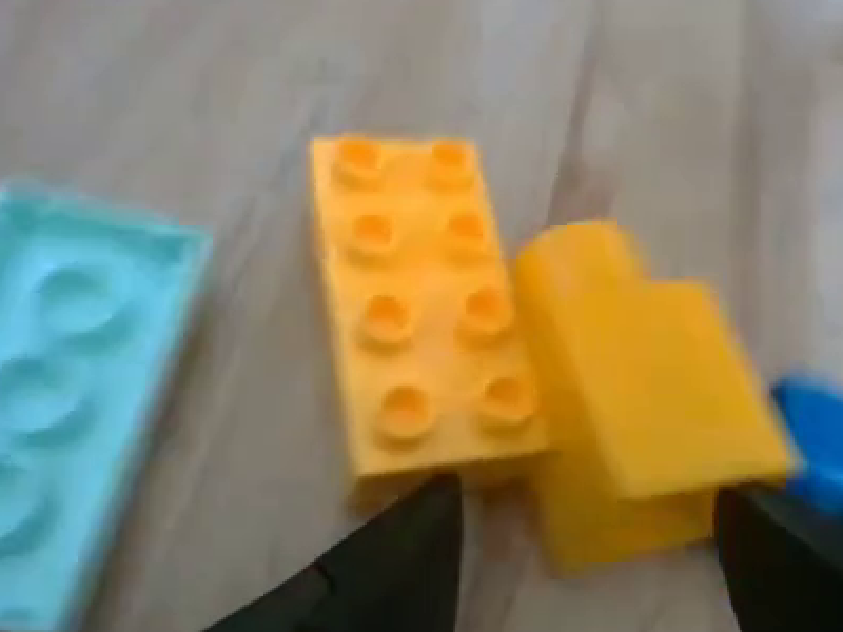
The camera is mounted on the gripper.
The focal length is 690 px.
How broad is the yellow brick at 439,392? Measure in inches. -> 1.2 inches
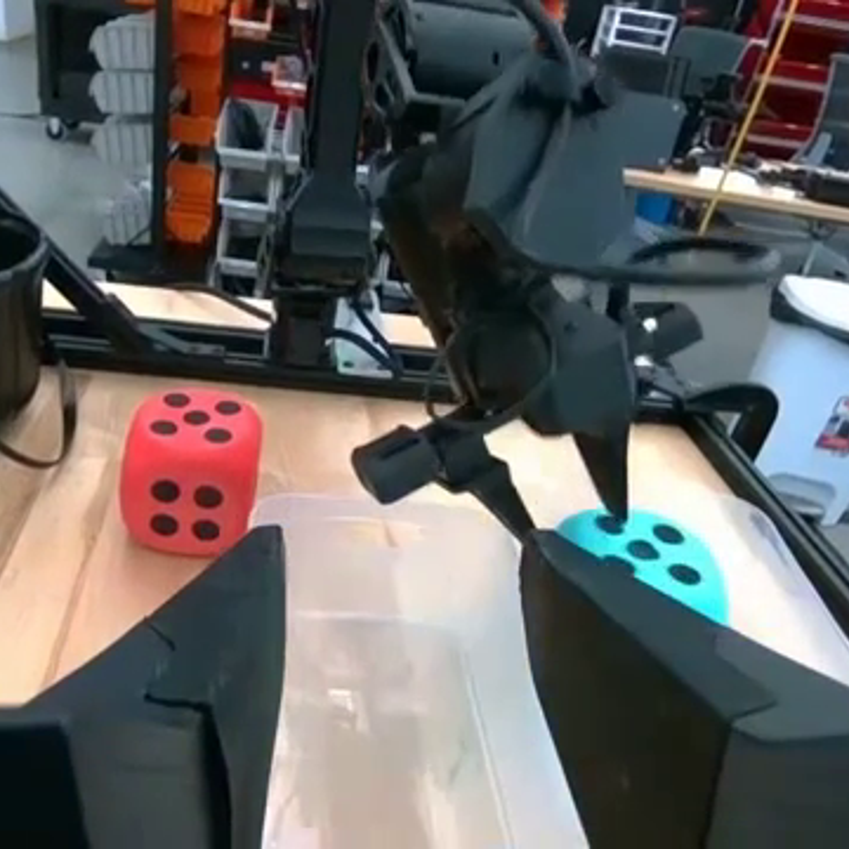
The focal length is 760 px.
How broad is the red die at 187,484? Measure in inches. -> 3.0 inches
